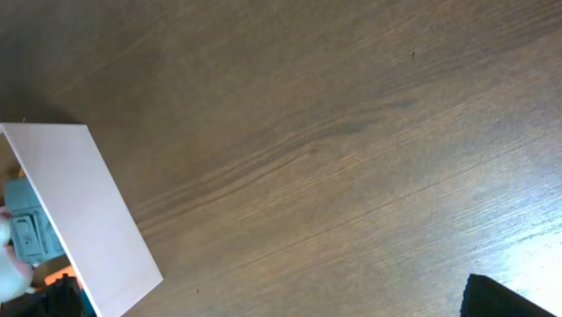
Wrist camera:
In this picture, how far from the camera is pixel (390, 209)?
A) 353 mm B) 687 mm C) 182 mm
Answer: A)
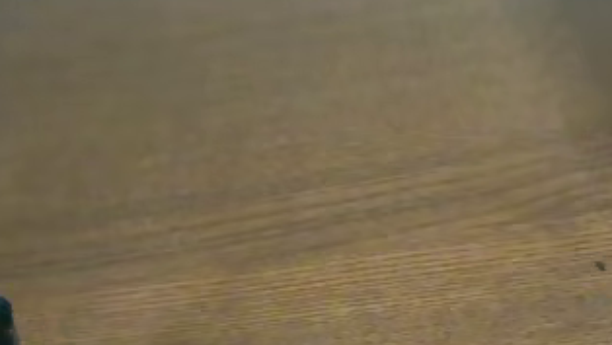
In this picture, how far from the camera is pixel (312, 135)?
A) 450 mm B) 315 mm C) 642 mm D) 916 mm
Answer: B)
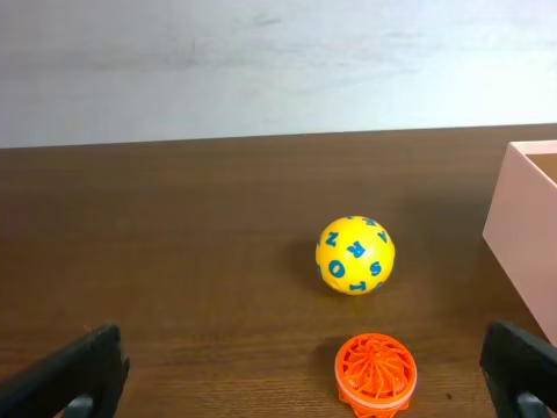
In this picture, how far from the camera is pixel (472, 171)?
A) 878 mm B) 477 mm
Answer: B)
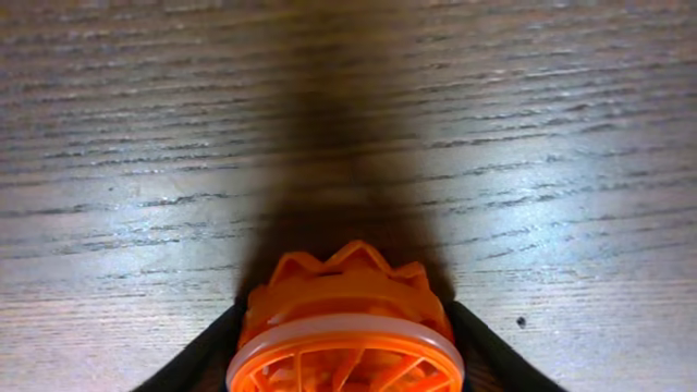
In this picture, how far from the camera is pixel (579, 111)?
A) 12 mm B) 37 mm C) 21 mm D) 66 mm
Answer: D)
